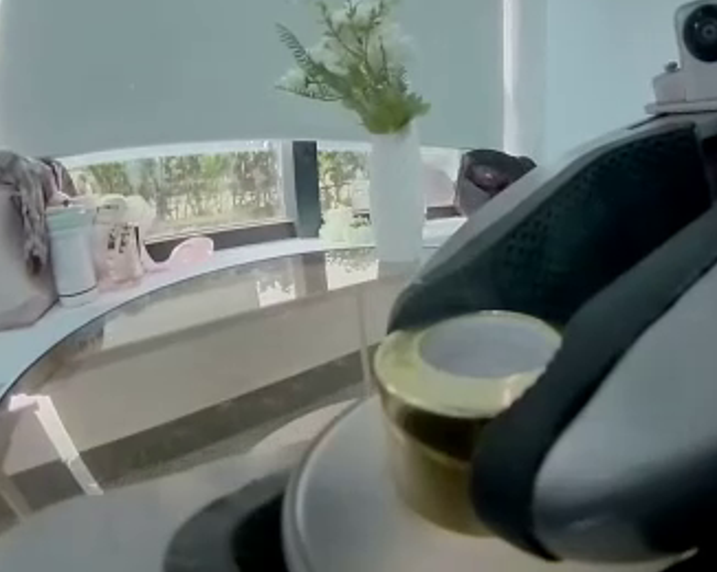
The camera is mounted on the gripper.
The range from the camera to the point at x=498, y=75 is 126.8 cm.
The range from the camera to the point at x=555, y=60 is 113.4 cm.
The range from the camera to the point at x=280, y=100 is 91.6 cm.
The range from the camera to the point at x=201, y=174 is 99.0 cm.
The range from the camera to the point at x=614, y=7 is 114.9 cm.
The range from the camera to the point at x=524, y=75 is 122.6 cm.
